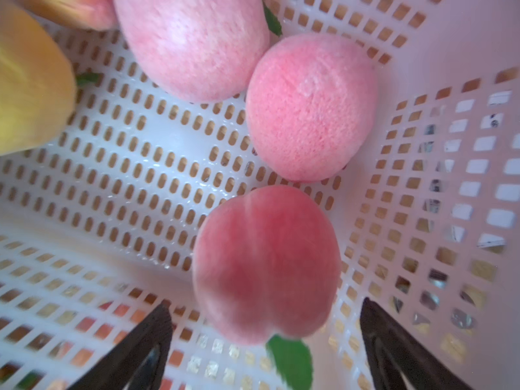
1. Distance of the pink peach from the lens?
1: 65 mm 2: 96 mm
2
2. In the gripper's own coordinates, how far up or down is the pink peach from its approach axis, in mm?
Up by 18 mm.
